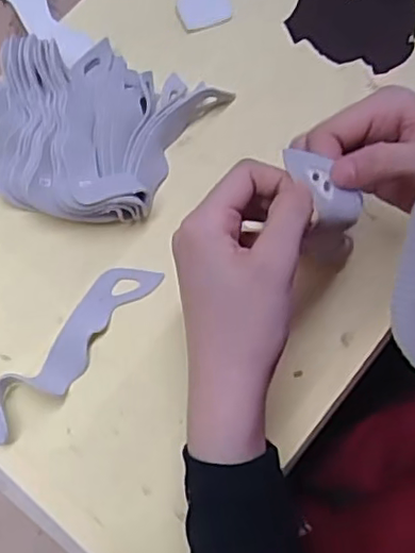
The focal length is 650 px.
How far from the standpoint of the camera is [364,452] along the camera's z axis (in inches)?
19.09

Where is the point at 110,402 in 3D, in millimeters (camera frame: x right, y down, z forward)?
(-60, 77, 395)

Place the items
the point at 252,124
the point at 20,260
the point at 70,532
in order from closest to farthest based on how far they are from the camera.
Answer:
the point at 70,532 → the point at 20,260 → the point at 252,124

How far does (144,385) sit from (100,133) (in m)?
0.162

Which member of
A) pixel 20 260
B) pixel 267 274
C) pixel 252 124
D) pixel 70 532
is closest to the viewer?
pixel 267 274

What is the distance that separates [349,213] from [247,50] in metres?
0.192

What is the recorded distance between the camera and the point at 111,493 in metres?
0.382

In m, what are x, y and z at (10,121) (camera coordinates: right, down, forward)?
(-0.129, -0.101, 0.407)

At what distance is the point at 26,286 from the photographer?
40.6 cm

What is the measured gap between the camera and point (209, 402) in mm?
318

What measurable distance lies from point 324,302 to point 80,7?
273 mm

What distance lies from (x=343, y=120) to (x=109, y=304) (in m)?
0.178

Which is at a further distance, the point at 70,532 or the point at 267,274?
the point at 70,532

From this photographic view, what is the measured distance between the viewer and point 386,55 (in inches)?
18.78

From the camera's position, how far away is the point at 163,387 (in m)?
0.403

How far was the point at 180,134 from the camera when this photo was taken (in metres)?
0.439

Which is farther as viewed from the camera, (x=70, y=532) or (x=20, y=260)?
(x=20, y=260)

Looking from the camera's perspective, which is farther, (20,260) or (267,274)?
(20,260)

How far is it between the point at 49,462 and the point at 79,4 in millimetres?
322

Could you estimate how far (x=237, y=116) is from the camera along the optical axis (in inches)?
17.87

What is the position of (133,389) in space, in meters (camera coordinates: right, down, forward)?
(-0.046, 0.070, 0.400)

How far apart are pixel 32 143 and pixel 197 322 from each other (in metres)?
0.171

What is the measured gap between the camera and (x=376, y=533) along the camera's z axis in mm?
394
